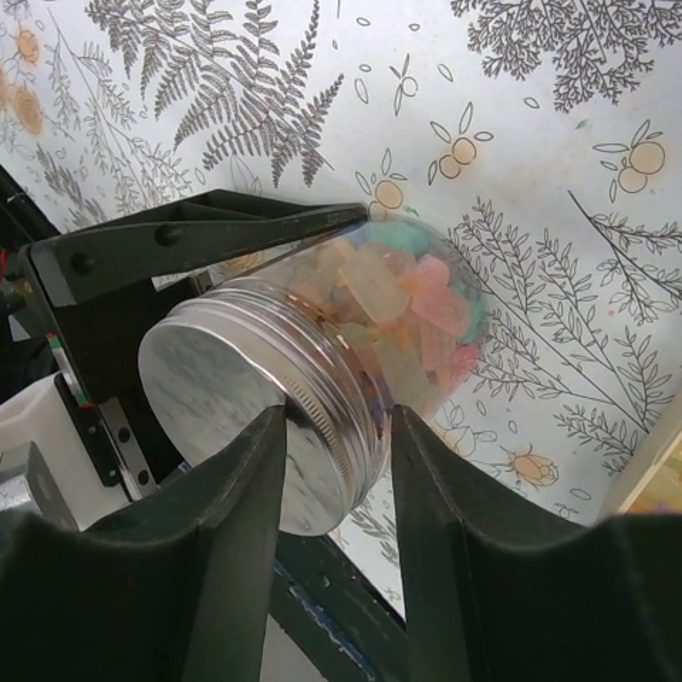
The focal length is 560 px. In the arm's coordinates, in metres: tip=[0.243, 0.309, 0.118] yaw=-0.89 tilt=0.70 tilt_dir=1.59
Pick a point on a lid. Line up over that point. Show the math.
Lid: pixel (233, 354)
Going straight down, the gripper lands at: (433, 340)
Error right in the picture ≈ -0.027 m
Error up in the picture ≈ 0.016 m, after correcting for the viewing angle (in raw pixels, the point is below the landing spot)
Picture right, in the arm's axes = (cos(yaw), sin(yaw)) = (cos(-0.89), sin(-0.89)) = (0.629, -0.777)
Picture up, in the arm's axes = (-sin(yaw), cos(yaw)) = (0.777, 0.629)
Move = error right · picture right + error up · picture up = -0.027 · (0.629, -0.777) + 0.016 · (0.777, 0.629) = (-0.005, 0.031) m
Goal = tip + move = (0.243, 0.309) + (-0.005, 0.031) = (0.238, 0.340) m
Distance to move = √((-0.005)² + 0.031²) = 0.031 m
Already lined up (within 0.02 m)? 0.031 ≥ 0.02, so no
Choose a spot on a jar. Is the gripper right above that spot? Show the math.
Jar: pixel (363, 323)
Going straight down, the gripper lands at: (433, 340)
Error right in the picture ≈ -0.013 m
Error up in the picture ≈ 0.013 m
Picture right, in the arm's axes = (cos(yaw), sin(yaw)) = (cos(-0.89), sin(-0.89)) = (0.629, -0.777)
Picture up, in the arm's axes = (-sin(yaw), cos(yaw)) = (0.777, 0.629)
Move = error right · picture right + error up · picture up = -0.013 · (0.629, -0.777) + 0.013 · (0.777, 0.629) = (0.002, 0.018) m
Goal = tip + move = (0.243, 0.309) + (0.002, 0.018) = (0.245, 0.327) m
Distance to move = √(0.002² + 0.018²) = 0.018 m
Lined up (within 0.02 m)? 0.018 < 0.02, so yes
